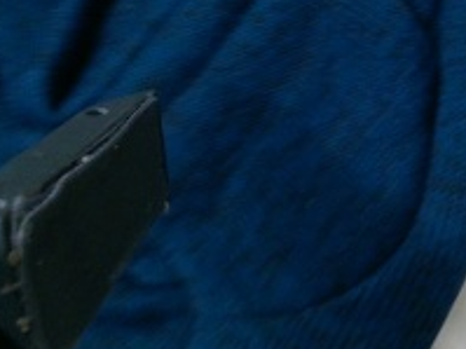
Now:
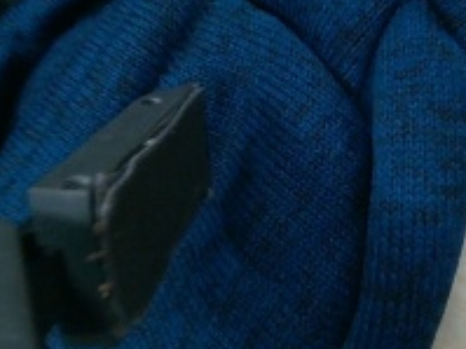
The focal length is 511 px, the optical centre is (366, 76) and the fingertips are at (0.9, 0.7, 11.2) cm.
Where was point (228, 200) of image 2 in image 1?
[308, 108]
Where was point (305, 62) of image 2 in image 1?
out of view
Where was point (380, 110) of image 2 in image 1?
[452, 36]
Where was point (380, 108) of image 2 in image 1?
[451, 35]
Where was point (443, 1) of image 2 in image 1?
out of view
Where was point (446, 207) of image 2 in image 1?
out of view
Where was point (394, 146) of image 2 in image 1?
[463, 66]
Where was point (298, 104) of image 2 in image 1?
[378, 27]
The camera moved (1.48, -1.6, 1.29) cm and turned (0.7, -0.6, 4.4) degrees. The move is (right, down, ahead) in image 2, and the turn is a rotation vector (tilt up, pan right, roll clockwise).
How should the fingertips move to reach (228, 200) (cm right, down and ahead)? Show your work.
Same point in image 1: (308, 108)
Lens distortion: small
With the camera's turn undone = (308, 108) rotated by (-0.7, 0.6, -4.4) degrees = (316, 118)
Parallax in x = 316 - 228 = 88 px
Pixels from centre = 316 - 366 = -50 px
Depth = (focal length * move right - pixels from centre * move ahead) / parallax = (511 * 1.48 - (-50) * 1.29) / 88 = (756.28 - (-64.5)) / 88 = 820.78 / 88 = 9.3 cm
Right of the camera = (x - centre x) * depth / focal length = (228 - 366) * 9.3 / 511 = -2.5 cm
Down from the camera = (y - centre y) * depth / focal length = (200 - 76) * 9.3 / 511 = 2.3 cm
Offset = (right, down, depth) - fingertips = (-2.5, 2.3, 9.3) - (0.9, 0.7, 11.2) = (-3.4, 1.6, -1.9) cm
Between the fingers? maybe
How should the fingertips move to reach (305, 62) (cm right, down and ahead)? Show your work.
Same point in image 1: out of view, so can't triangulate
Depth by eye: about 11.3 cm
Right of the camera = (x - centre x) * depth / focal length = (305 - 366) * 11.3 / 511 = -1.3 cm
Down from the camera = (y - centre y) * depth / focal length = (62 - 76) * 11.3 / 511 = -0.3 cm
Offset = (right, down, depth) - fingertips = (-1.3, -0.3, 11.3) - (0.9, 0.7, 11.2) = (-2.2, -1.0, 0.1) cm
Between the fingers? maybe
